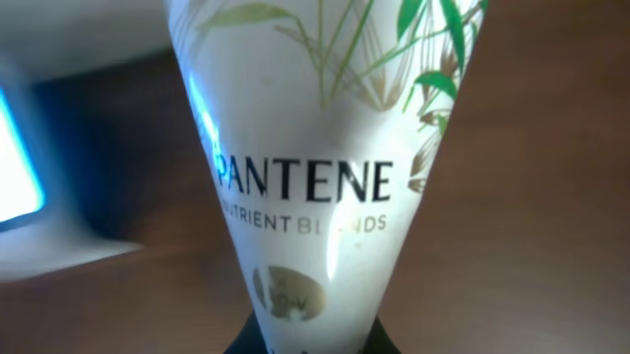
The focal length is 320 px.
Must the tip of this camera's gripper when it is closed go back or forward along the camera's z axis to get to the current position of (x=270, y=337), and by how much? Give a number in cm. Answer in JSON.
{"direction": "back", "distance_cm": 3.5}

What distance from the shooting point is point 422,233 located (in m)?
0.198

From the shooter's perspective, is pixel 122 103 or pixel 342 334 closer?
pixel 342 334

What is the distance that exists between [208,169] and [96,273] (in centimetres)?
11.1

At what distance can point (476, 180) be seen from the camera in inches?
7.75

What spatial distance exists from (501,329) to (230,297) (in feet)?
0.549

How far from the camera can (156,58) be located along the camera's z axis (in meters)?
0.238

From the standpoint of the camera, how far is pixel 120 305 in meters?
0.222

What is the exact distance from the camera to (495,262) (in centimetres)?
19.0

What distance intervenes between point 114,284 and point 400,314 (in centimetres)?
19.6

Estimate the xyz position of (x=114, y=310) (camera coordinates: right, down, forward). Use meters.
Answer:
(-0.139, 0.095, 0.222)

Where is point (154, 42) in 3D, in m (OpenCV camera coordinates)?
(-0.118, -0.099, 0.237)

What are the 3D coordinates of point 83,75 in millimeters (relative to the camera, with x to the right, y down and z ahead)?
(-178, -78, 245)

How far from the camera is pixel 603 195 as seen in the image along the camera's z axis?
7.32 inches

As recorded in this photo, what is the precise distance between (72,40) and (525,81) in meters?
0.317

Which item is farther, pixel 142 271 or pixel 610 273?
pixel 142 271

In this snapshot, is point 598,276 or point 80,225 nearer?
point 598,276

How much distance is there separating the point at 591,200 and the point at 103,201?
1.052ft

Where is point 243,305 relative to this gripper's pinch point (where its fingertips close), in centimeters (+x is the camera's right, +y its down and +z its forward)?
(-4.5, 5.0, 11.5)

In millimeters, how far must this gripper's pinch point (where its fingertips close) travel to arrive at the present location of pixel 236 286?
133

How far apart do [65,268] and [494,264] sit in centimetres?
29.3

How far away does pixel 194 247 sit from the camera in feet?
0.717

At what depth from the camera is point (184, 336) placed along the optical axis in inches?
8.38

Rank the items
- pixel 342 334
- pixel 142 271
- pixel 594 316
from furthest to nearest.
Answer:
1. pixel 142 271
2. pixel 594 316
3. pixel 342 334

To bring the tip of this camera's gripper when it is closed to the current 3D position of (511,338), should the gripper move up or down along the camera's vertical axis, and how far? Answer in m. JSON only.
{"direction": "down", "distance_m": 0.060}

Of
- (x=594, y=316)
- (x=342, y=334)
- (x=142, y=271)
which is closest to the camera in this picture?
(x=342, y=334)

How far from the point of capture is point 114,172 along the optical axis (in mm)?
233
